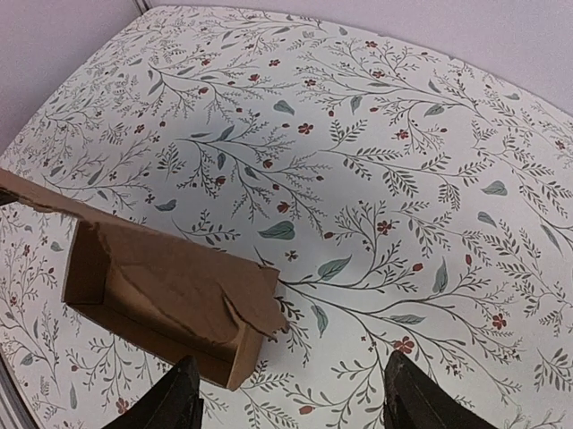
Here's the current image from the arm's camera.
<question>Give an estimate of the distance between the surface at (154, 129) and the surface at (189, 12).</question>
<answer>36.9 cm</answer>
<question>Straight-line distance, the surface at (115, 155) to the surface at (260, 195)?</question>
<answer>23.0 cm</answer>
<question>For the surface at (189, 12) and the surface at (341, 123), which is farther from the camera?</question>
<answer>the surface at (189, 12)</answer>
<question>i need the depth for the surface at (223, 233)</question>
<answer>29.0 cm</answer>
